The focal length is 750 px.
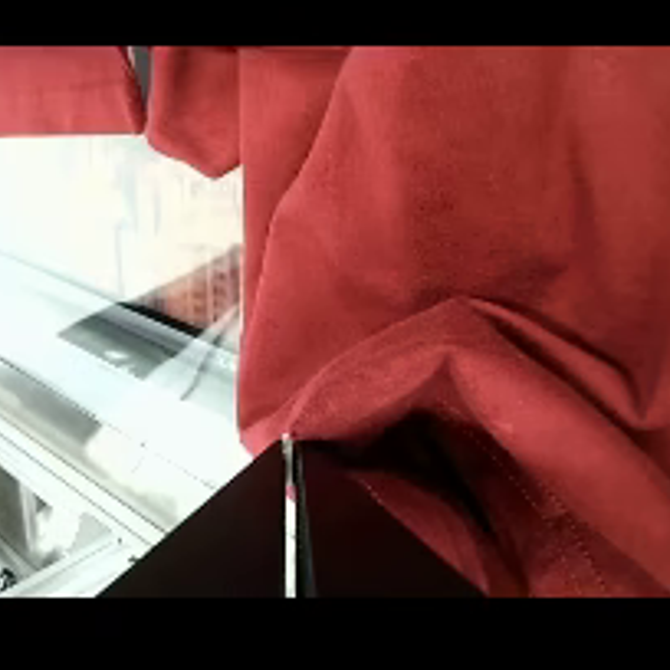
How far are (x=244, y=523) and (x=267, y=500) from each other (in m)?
0.013

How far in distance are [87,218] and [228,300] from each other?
0.411 feet

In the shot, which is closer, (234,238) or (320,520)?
(320,520)

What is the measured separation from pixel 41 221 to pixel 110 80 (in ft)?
0.473

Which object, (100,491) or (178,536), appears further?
(100,491)

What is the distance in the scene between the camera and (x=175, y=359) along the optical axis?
1.342ft

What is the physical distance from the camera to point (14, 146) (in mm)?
466

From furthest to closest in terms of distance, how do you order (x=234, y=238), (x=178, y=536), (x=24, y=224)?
(x=24, y=224) > (x=234, y=238) > (x=178, y=536)

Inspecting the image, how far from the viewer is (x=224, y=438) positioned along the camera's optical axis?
39.4 centimetres

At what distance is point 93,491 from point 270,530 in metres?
0.373

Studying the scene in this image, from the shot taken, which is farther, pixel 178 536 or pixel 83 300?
pixel 83 300

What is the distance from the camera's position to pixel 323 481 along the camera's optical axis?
166mm

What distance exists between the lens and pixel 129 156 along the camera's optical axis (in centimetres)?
39.0

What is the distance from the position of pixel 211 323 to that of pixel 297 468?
215 mm

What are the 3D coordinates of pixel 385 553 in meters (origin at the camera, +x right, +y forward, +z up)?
(0.009, 0.133, -0.039)

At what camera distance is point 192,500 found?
16.95 inches

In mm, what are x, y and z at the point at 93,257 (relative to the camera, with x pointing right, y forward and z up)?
(-144, 441, 46)

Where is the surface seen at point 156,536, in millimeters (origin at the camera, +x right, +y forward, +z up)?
(-106, 435, -120)

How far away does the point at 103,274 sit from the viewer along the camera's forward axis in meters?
0.440

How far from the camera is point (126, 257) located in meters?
0.419

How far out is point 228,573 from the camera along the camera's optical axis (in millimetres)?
125

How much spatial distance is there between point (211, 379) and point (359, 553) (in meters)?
0.268

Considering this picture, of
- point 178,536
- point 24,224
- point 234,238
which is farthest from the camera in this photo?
point 24,224
